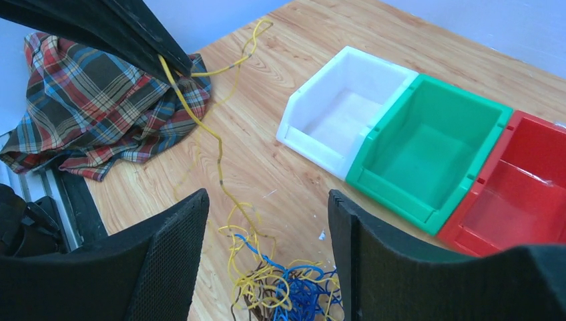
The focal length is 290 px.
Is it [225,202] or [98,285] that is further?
[225,202]

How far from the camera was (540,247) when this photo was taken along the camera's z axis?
34 millimetres

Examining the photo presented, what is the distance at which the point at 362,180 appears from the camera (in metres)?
0.360

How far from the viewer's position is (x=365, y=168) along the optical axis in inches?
14.20

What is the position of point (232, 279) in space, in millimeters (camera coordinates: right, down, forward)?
(-58, 146, 347)

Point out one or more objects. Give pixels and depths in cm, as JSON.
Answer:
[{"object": "white bin", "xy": [307, 144], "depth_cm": 39.8}, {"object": "green bin", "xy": [394, 190], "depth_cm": 34.0}, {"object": "red bin", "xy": [507, 207], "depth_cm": 35.7}]

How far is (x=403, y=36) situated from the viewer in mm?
574

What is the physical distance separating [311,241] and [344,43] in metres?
0.414

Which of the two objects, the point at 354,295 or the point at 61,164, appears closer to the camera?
the point at 354,295

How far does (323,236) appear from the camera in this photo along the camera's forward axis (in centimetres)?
36.5

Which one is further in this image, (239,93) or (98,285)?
(239,93)

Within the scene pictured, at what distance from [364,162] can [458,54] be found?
0.341 meters

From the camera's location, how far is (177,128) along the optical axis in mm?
471

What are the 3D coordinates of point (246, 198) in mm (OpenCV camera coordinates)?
(-48, 56, 408)

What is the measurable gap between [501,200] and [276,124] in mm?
331

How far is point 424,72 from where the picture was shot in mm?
510

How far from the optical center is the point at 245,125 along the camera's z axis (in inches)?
19.16

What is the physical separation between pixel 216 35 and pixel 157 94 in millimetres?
292
